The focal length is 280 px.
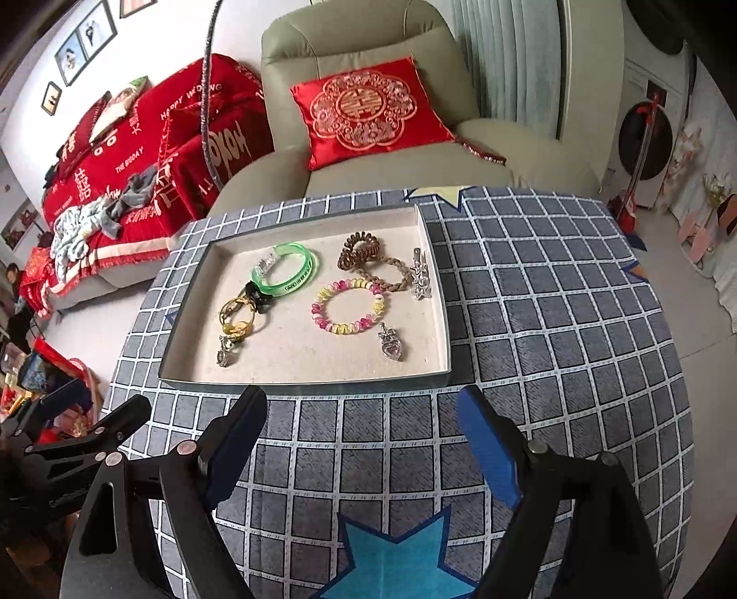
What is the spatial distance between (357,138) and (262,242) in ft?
1.646

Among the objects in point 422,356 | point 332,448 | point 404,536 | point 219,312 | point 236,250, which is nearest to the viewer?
point 404,536

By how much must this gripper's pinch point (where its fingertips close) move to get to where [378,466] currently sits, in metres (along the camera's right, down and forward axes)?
(0.012, 0.083, 0.070)

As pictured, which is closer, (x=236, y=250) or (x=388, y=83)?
(x=236, y=250)

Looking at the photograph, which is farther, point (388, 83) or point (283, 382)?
point (388, 83)

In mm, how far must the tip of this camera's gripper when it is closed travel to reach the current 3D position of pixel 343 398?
114

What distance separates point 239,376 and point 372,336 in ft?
0.458

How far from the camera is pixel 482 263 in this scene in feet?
0.951

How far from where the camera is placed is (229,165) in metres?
0.883

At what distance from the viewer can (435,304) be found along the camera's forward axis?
26.1 cm

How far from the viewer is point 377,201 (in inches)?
15.24

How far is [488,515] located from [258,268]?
1.131 feet

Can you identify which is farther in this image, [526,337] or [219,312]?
[219,312]

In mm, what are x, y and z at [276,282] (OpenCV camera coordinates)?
(-100, -37, 323)

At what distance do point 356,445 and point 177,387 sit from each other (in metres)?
0.205

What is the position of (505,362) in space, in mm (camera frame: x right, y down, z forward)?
(128, 42, 224)

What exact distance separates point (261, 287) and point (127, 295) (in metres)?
1.688

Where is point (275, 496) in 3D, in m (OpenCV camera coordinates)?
(-0.072, 0.153, 0.195)

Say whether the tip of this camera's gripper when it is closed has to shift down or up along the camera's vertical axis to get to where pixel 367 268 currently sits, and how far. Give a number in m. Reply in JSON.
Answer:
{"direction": "up", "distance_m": 0.087}

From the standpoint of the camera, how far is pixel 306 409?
0.776 feet

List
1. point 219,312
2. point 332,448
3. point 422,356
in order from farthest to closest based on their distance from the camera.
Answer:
1. point 219,312
2. point 422,356
3. point 332,448

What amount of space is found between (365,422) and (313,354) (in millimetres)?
81

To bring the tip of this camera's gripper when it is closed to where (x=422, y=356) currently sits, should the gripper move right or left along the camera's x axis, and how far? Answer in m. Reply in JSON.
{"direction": "right", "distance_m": 0.053}

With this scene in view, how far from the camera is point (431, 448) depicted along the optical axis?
199mm

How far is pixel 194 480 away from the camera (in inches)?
2.39

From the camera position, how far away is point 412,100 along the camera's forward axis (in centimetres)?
64.4

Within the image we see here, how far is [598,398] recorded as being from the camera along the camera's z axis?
0.182m
